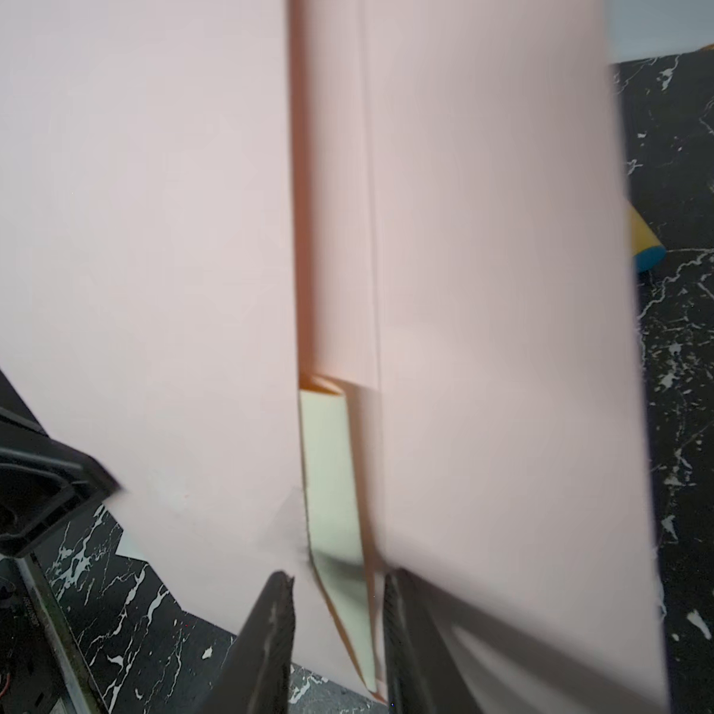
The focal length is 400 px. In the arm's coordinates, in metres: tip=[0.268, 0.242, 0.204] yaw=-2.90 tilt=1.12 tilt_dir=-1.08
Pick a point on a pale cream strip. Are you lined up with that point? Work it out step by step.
Pale cream strip: pixel (328, 470)
Spot straight below the gripper: (341, 589)
Error right in the picture ≈ 0.012 m, ignoring height (the point only appears left of the landing spot because of the viewpoint)
Error up in the picture ≈ 0.016 m
Picture right, in the arm's axes = (cos(yaw), sin(yaw)) = (cos(-2.90), sin(-2.90)) = (-0.971, -0.239)
Picture up, in the arm's axes = (-sin(yaw), cos(yaw)) = (0.239, -0.971)
Move = error right × picture right + error up × picture up = 0.012 × (-0.971, -0.239) + 0.016 × (0.239, -0.971) = (-0.008, -0.018) m
New position = tip + move = (0.268, 0.242) + (-0.008, -0.018) = (0.260, 0.224) m
Length of the move = √((-0.008)² + (-0.018)²) = 0.01970 m
Lined up (within 0.02 m)? 0.01970 < 0.02, so yes
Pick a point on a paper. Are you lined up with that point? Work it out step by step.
Paper: pixel (94, 247)
Spot straight below the gripper: (341, 589)
Error right in the picture ≈ -0.013 m
Error up in the picture ≈ 0.044 m
Picture right, in the arm's axes = (cos(yaw), sin(yaw)) = (cos(-2.90), sin(-2.90)) = (-0.971, -0.239)
Picture up, in the arm's axes = (-sin(yaw), cos(yaw)) = (0.239, -0.971)
Move = error right × picture right + error up × picture up = -0.013 × (-0.971, -0.239) + 0.044 × (0.239, -0.971) = (0.023, -0.040) m
New position = tip + move = (0.268, 0.242) + (0.023, -0.040) = (0.291, 0.202) m
Length of the move = √(0.023² + (-0.040)²) = 0.046 m
Lined up (within 0.02 m)? 0.046 ≥ 0.02, so no
